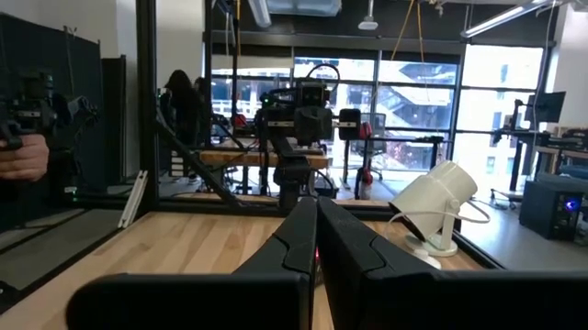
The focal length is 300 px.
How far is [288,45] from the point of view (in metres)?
4.30

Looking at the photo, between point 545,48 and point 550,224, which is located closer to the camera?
point 550,224

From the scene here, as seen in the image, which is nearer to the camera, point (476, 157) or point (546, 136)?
point (546, 136)

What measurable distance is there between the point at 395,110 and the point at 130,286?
4.62m

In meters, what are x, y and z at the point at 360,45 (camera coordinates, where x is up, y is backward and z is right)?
(1.651, -4.192, 0.965)

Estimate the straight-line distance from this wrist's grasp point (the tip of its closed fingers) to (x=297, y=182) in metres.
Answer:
0.65

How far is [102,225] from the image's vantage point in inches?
27.75

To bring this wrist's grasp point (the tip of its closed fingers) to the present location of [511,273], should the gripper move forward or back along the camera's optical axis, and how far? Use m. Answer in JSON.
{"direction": "back", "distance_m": 0.074}

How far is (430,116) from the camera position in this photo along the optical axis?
4.28m

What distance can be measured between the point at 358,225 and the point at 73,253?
65.1 centimetres

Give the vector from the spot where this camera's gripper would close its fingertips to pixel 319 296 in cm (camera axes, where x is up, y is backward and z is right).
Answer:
(-18.2, -33.7, 3.0)

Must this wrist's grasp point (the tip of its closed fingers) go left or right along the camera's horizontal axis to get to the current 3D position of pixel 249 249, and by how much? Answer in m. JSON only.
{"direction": "left", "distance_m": 0.094}

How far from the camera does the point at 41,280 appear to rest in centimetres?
45.2

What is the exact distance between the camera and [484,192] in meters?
3.69

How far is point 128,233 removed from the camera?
2.097ft

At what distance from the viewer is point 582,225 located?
2.75 meters

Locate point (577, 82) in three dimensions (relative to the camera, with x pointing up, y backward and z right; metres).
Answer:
(0.935, -3.476, 3.348)

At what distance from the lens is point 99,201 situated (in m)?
0.80

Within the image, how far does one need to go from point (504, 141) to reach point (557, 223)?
5.046 feet

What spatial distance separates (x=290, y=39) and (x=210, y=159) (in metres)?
3.08

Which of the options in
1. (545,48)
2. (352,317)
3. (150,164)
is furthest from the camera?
(545,48)

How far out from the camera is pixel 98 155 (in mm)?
3297

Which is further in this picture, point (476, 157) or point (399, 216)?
point (476, 157)

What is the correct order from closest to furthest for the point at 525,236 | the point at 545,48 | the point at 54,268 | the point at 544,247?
1. the point at 54,268
2. the point at 544,247
3. the point at 525,236
4. the point at 545,48

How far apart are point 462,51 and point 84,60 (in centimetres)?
463.0

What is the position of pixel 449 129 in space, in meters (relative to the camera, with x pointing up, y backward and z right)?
(0.473, -4.261, 2.259)

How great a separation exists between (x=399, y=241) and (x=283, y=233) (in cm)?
63.5
